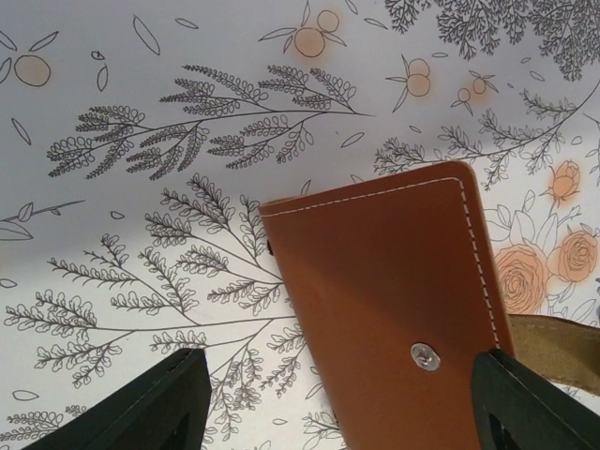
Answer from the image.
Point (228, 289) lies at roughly 15.1 cm from the camera.
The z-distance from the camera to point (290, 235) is 13.7 cm.
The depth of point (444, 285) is 9.9 cm.
